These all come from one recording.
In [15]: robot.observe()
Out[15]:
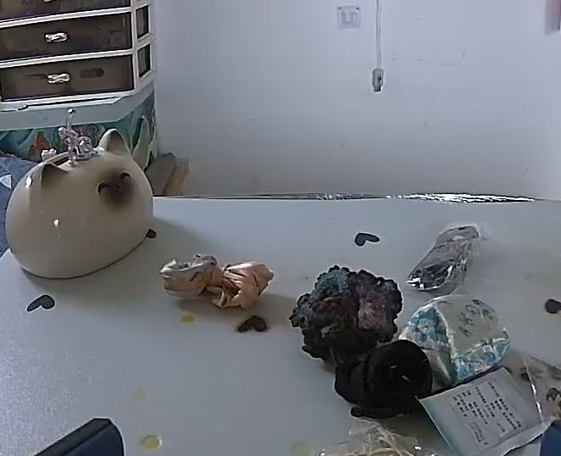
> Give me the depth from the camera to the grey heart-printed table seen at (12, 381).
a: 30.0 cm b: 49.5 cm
b: 49.5 cm
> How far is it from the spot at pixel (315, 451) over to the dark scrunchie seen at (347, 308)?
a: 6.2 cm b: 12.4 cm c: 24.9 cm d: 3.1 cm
b: 12.4 cm
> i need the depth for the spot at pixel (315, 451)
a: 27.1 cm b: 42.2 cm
b: 42.2 cm
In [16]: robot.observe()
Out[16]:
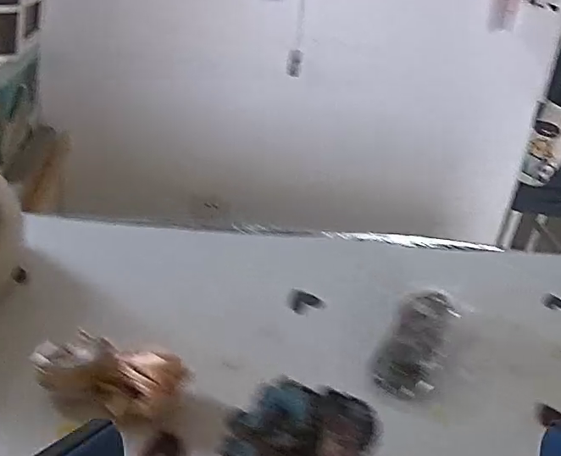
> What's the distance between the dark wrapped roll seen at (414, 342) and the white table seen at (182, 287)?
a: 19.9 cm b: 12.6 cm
a: 19.9 cm
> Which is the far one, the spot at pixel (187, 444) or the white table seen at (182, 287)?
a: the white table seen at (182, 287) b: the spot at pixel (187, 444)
a: the white table seen at (182, 287)
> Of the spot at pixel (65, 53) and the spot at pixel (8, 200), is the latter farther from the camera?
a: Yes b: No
b: No
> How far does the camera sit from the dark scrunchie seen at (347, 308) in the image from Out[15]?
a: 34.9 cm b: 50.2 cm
b: 50.2 cm
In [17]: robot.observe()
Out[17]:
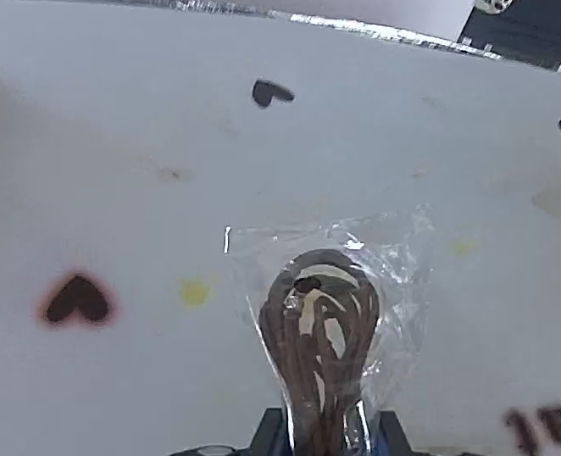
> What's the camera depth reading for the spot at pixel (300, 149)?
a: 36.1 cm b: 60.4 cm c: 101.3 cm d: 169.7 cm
a: 36.1 cm
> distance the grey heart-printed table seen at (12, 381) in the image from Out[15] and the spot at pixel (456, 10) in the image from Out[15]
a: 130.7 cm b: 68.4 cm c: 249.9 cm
a: 130.7 cm
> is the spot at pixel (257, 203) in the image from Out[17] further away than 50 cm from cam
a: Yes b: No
b: No
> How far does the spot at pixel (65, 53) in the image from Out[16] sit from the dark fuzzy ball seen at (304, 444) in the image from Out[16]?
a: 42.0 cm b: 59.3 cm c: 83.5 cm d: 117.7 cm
d: 117.7 cm
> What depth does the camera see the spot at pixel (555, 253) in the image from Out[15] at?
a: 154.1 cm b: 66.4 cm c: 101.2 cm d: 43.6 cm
b: 66.4 cm
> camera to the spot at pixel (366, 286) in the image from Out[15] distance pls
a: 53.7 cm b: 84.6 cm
a: 53.7 cm
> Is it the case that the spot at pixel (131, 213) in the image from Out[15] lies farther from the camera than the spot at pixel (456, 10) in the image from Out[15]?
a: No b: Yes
a: No
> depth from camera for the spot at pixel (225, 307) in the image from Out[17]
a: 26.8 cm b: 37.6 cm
a: 26.8 cm
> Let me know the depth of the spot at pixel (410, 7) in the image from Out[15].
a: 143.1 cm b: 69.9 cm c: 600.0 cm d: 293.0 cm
a: 143.1 cm
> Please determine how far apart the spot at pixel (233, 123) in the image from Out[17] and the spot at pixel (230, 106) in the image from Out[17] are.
1.6 cm
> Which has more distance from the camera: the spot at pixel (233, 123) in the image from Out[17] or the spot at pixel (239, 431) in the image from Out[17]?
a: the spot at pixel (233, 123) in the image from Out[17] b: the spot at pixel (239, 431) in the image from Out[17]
a: the spot at pixel (233, 123) in the image from Out[17]
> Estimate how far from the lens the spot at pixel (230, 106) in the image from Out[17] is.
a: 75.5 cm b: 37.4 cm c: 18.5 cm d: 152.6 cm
b: 37.4 cm
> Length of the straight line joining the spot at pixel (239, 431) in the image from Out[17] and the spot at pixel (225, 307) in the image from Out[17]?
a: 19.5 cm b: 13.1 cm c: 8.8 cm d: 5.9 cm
d: 5.9 cm
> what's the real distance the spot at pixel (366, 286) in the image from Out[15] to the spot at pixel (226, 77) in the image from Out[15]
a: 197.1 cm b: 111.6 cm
b: 111.6 cm
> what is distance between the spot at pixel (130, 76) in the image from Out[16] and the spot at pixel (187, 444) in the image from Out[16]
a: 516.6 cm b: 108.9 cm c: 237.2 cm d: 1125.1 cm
b: 108.9 cm
